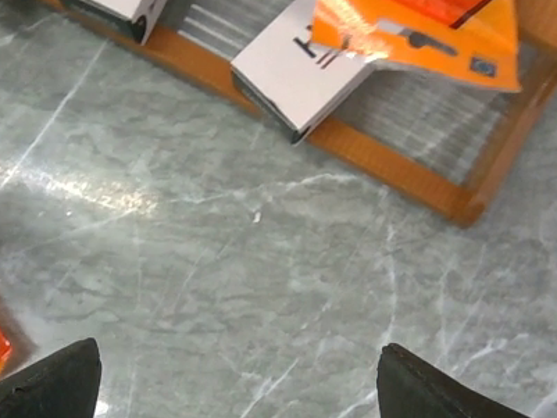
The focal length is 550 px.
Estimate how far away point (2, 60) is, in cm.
37.6
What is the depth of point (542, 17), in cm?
20.9
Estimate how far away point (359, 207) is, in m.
0.371
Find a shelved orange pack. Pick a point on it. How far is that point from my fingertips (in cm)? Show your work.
Where the fingertips would meet: pixel (234, 355), depth ≈ 14.9 cm
Shelved orange pack: pixel (424, 13), depth ≈ 18.4 cm
Forward = object depth - fingertip depth = 18.4 - 14.9 = 3.5 cm
Right of the fingertips ≈ 6.3 cm
Down from the fingertips ≈ -11.2 cm
Distance = √(forward² + right² + down²) = √(3.5² + 6.3² + (-11.2)²) = 13.3 cm
